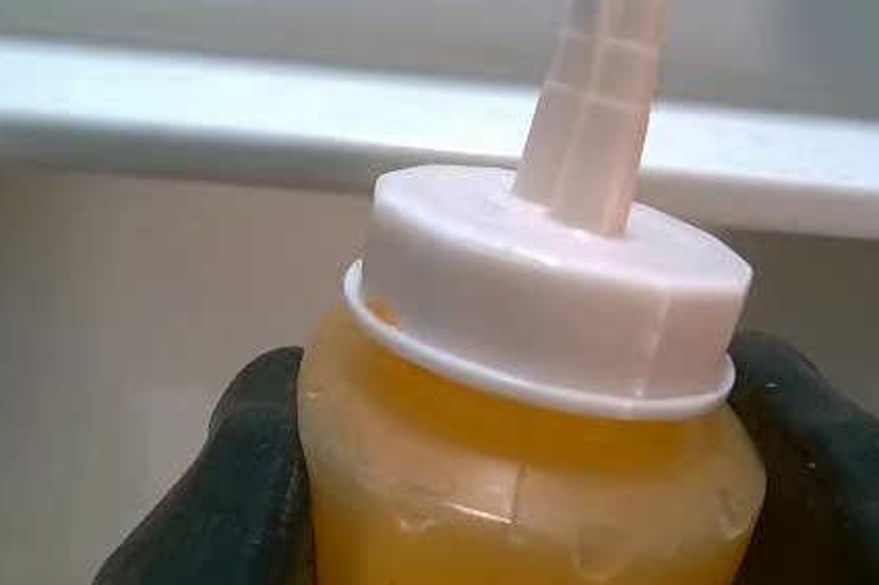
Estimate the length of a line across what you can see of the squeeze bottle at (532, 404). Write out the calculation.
Real size ≈ 3.5 cm
Edge pixels: (301, 411), (725, 400)
Size in the image = sqrt((725 - 301)^2 + (411 - 400)^2) = 424 px
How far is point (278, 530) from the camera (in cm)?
6.2
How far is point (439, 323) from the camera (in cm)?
6.3
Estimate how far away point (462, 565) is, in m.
0.062
